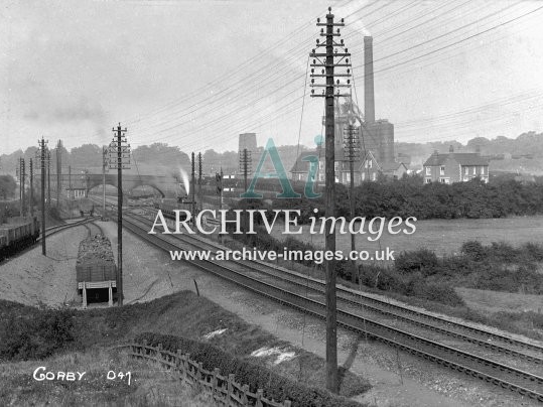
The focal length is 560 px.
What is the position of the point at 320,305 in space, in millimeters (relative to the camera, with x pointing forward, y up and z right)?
(22548, -4093, 1977)

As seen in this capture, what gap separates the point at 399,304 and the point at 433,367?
887cm

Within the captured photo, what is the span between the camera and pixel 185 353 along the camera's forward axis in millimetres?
16561

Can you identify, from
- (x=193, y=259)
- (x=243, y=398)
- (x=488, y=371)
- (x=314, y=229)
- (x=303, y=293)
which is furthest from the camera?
(x=314, y=229)

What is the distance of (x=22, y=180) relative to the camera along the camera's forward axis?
6650 centimetres

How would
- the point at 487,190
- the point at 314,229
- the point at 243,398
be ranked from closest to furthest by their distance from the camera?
1. the point at 243,398
2. the point at 314,229
3. the point at 487,190

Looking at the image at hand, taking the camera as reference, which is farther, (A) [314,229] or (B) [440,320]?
(A) [314,229]

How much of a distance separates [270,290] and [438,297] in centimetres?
897

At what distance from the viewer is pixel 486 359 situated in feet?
48.5

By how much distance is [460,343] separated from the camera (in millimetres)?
17061

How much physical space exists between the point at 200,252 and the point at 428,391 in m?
28.0

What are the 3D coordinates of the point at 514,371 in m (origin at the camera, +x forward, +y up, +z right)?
(13.95, -4.18, 6.05)

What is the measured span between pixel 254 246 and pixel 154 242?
342 inches

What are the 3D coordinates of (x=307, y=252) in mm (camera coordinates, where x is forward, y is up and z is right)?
(37933, -3289, 2443)

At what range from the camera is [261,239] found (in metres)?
46.5

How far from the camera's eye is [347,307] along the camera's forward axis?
22.6 meters

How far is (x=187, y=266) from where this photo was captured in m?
36.1

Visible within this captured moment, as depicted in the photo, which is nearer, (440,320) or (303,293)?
(440,320)

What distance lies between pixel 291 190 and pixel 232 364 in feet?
156

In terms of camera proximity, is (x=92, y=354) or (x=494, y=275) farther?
(x=494, y=275)

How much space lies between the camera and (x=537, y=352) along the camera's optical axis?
631 inches

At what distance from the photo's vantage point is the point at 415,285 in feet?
102

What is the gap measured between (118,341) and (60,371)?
30.8 ft
